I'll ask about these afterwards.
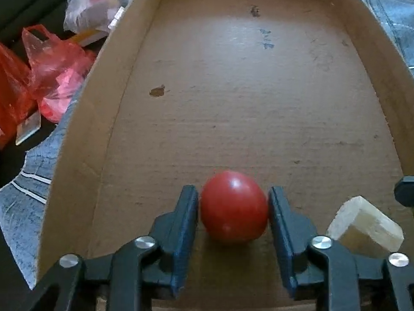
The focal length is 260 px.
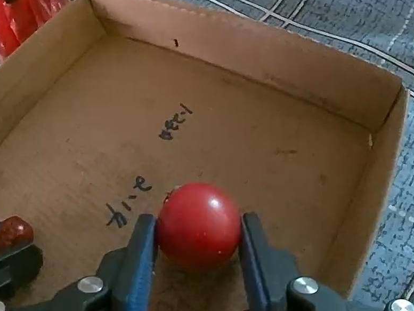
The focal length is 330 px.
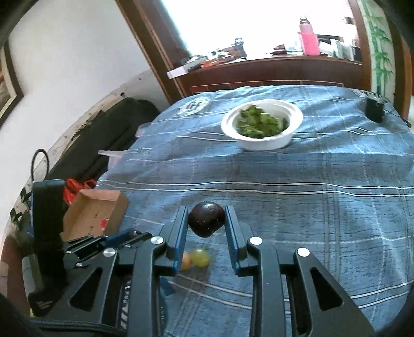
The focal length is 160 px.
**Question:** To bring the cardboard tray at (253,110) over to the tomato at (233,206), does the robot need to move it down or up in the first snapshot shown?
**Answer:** down

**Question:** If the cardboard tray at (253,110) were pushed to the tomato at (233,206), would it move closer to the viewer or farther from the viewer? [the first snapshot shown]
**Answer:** closer

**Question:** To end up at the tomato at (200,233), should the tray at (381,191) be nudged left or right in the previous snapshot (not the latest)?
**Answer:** left

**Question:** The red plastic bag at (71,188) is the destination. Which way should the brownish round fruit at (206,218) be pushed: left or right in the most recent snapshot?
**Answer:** left

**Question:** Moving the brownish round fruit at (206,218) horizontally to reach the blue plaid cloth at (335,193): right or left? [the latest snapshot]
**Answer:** right

